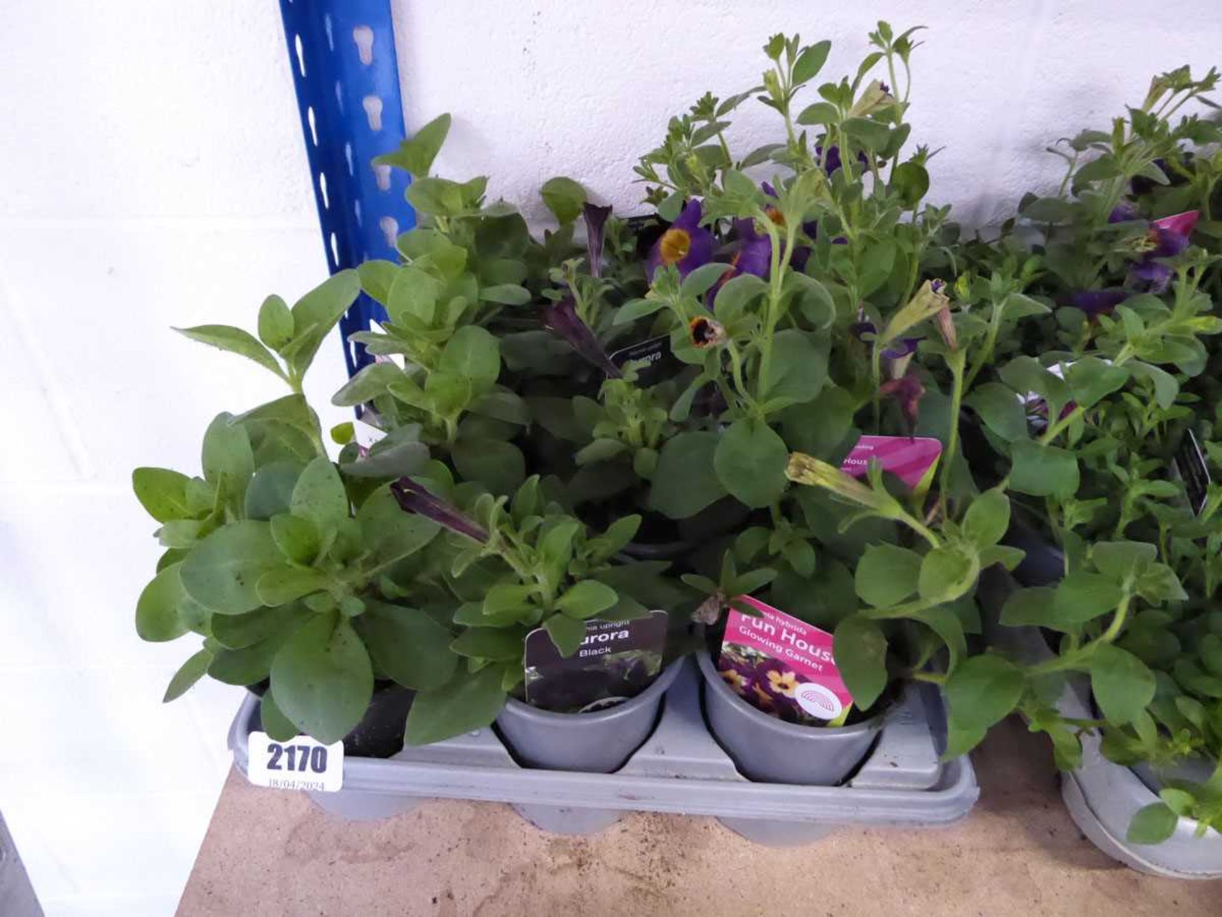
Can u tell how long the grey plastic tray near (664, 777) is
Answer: 14.3 in
